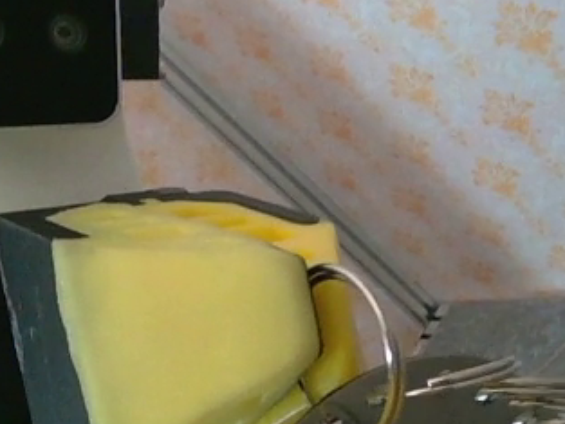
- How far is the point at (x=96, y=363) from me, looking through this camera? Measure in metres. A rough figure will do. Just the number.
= 0.10
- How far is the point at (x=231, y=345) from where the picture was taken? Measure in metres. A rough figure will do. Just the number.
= 0.09
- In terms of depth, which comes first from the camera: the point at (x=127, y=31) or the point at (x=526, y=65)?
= point at (x=127, y=31)
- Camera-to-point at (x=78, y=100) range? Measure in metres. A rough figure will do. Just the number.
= 0.16
